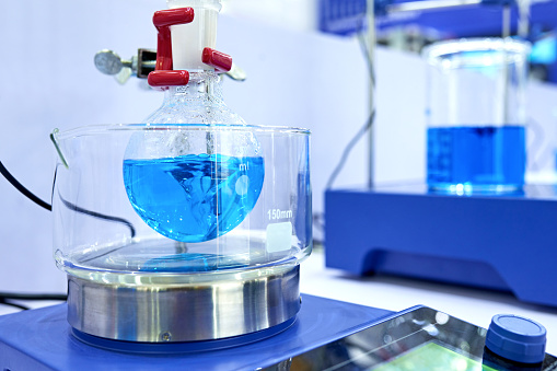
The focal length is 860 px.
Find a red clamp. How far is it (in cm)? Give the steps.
Pixel: (165, 48)
Endpoints: (163, 88), (172, 9)
Apparent size = sqrt((172 - 163)**2 + (88 - 9)**2) = 80 px
True size ~ 4.7 cm
Depth = focal length * true size / apparent size = 860 * 4.7 / 80 = 50.5 cm
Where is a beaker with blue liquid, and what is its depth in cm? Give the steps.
Pixel: (476, 115)
Endpoints: (474, 192), (478, 39)
Apparent size = sqrt((478 - 474)**2 + (192 - 39)**2) = 153 px
True size ~ 14.1 cm
Depth = focal length * true size / apparent size = 860 * 14.1 / 153 = 79.3 cm
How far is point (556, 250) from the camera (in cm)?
62.9
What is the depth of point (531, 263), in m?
0.643
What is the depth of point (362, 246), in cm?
74.8
